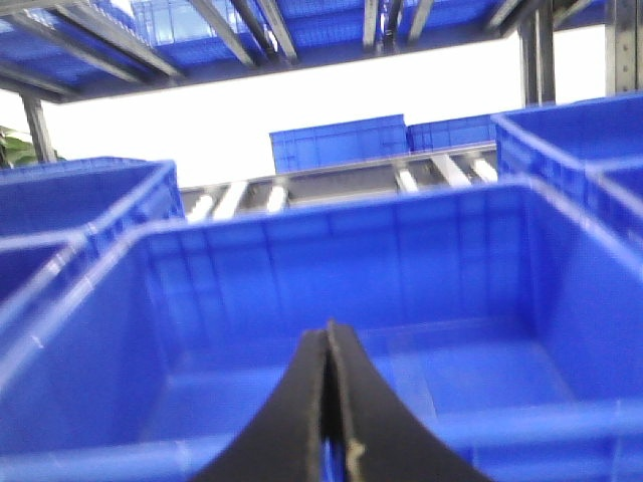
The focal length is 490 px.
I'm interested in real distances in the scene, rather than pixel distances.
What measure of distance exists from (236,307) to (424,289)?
21.3 cm

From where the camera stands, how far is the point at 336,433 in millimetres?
94

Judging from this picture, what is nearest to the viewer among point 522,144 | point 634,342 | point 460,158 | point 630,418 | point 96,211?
point 630,418

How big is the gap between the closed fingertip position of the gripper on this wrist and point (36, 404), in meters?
0.307

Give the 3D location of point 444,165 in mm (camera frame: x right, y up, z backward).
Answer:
(291, 148, -1142)

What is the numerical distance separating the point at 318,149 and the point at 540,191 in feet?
3.756

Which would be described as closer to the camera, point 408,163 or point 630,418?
point 630,418

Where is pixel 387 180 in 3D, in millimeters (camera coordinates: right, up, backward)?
(169, 121, -1213)

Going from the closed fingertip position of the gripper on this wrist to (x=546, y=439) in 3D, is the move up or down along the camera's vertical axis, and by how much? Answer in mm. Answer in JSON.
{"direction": "down", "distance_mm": 66}

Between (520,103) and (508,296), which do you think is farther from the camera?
(520,103)

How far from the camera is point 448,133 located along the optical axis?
1922mm

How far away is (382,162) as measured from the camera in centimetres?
121.2

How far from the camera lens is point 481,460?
0.239m

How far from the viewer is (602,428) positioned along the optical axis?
223mm

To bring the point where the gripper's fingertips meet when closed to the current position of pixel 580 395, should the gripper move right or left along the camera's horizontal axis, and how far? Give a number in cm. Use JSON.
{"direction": "right", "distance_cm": 22.2}

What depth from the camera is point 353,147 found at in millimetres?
1576

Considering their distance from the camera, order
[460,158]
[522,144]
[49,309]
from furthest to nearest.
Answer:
[460,158] → [522,144] → [49,309]

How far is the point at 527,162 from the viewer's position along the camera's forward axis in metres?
0.644

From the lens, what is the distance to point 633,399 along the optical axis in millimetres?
342

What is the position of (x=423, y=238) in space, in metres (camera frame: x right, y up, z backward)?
(0.112, -0.010, -0.529)

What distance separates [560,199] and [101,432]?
44.2 cm

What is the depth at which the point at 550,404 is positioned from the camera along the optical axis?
1.448 feet

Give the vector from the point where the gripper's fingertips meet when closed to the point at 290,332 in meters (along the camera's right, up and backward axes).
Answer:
(-0.035, -0.088, -0.459)

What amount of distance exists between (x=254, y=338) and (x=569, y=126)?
620 mm

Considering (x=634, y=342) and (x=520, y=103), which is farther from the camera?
(x=520, y=103)

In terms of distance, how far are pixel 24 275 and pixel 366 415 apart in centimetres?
58.9

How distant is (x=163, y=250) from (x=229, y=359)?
146 mm
